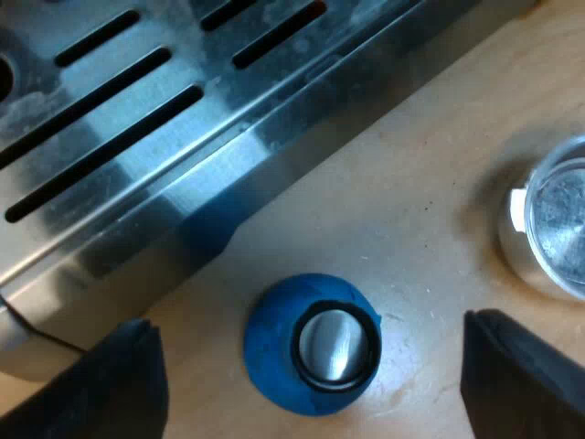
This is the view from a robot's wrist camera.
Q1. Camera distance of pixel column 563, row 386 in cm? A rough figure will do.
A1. 8 centimeters

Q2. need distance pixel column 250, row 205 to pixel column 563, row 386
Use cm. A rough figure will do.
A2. 12 centimeters

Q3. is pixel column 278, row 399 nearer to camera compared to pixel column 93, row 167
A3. no

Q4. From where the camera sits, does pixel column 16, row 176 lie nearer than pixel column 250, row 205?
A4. yes

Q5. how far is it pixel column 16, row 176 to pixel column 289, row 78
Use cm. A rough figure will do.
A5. 8 centimeters

